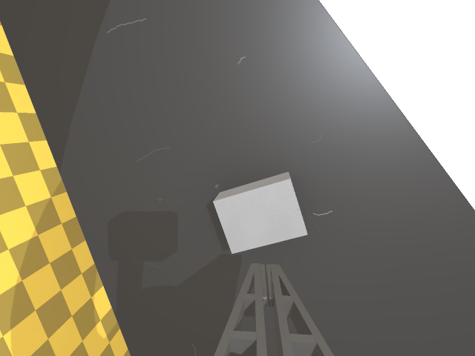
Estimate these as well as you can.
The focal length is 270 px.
what in-plane offset gets the end effector aligned with the block @ (260, 213) in the wrist cam view
Roughly 0.00 m left and 0.01 m up.
Which of the surface at (410, 131) or the surface at (174, 25) is nearest the gripper's fingertips?
Closest is the surface at (410, 131).
Relative to my fingertips, how far to the side is the surface at (92, 219)?
0.11 m left, approximately.
How far away along the pointing direction is the block @ (260, 213) from the gripper fingertips?
0.03 m ahead.
